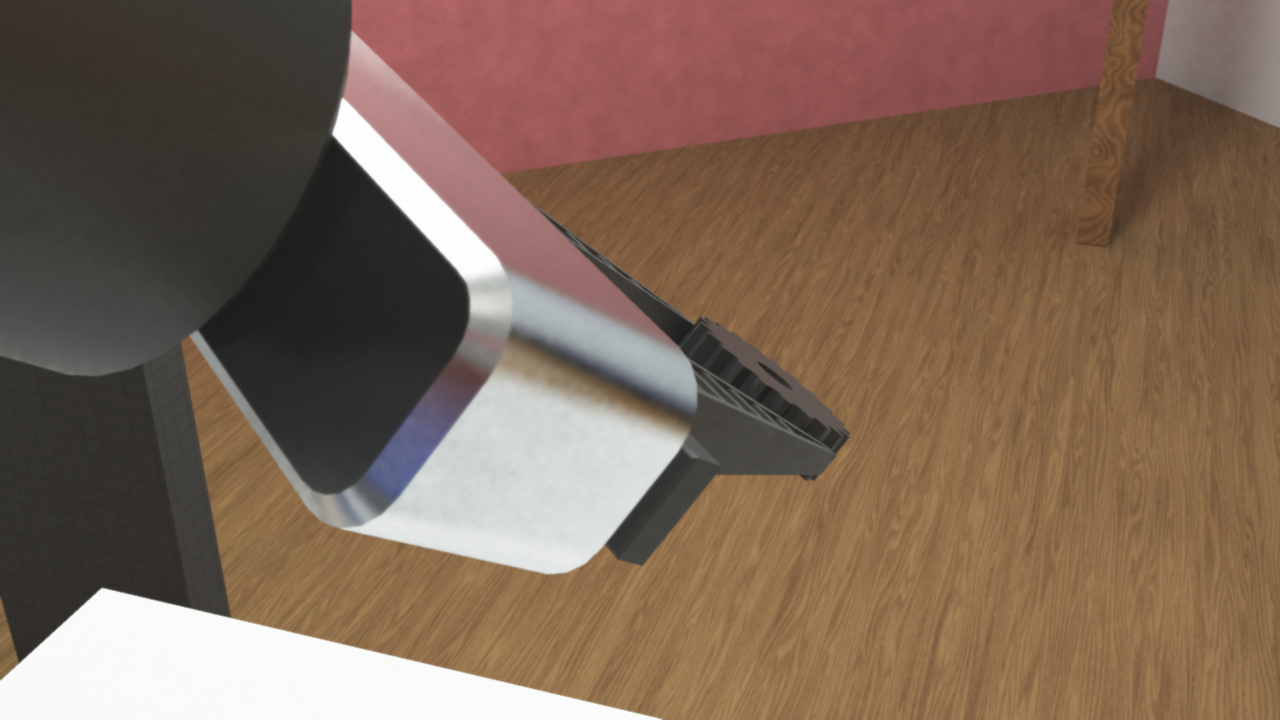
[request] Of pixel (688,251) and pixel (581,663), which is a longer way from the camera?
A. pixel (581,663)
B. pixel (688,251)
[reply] B
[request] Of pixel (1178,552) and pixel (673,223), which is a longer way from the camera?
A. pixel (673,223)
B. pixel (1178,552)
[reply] A
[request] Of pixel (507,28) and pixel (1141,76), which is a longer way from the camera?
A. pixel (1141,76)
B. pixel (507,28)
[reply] A
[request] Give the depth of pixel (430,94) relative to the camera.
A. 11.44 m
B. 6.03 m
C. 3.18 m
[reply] C
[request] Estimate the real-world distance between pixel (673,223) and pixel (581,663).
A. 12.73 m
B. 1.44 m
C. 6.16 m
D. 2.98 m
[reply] B
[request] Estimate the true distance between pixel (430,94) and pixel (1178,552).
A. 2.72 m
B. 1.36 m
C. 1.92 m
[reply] C
